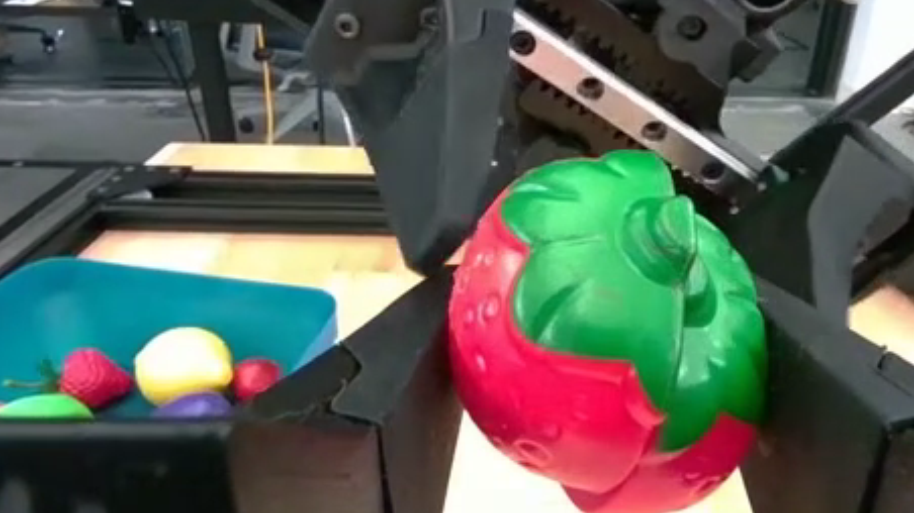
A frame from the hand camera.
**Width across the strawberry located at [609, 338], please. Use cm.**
3.9 centimeters, roughly.

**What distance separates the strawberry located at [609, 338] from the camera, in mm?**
Depth: 72 millimeters.

